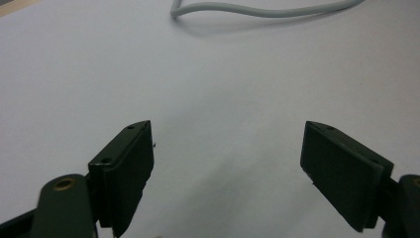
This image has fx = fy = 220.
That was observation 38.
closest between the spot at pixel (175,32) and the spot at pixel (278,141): The spot at pixel (278,141)
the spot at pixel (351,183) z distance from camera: 7.2 cm
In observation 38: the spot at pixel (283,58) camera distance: 19.0 cm
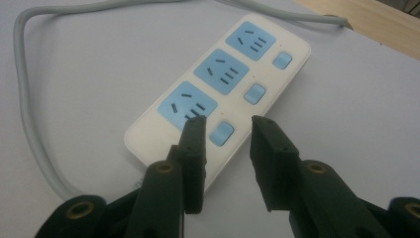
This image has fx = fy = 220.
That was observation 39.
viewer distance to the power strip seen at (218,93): 16.6 cm
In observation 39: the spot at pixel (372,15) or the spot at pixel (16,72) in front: The spot at pixel (16,72)
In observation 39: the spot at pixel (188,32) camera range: 22.9 cm
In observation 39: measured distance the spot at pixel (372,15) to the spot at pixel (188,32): 24.1 cm
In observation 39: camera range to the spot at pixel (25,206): 15.8 cm
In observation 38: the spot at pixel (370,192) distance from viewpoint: 6.6 cm
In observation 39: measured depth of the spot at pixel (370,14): 27.8 cm
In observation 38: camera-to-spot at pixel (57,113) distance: 18.0 cm
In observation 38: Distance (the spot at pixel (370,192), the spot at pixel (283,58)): 14.7 cm
